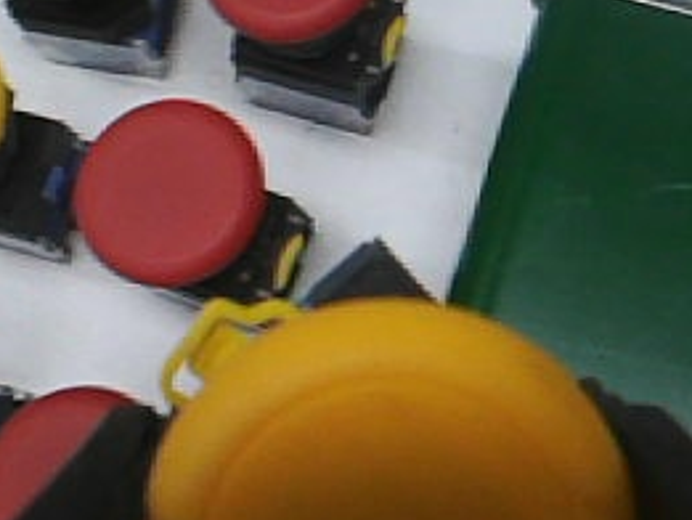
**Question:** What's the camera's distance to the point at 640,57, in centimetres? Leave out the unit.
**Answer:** 25.8

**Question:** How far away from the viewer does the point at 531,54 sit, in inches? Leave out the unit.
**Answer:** 10.5

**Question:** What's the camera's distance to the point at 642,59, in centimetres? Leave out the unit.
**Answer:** 25.8

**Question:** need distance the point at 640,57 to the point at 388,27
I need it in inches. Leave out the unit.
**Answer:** 2.6

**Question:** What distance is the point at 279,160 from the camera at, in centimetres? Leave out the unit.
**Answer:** 33.5

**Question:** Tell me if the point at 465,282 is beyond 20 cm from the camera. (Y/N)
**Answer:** Y

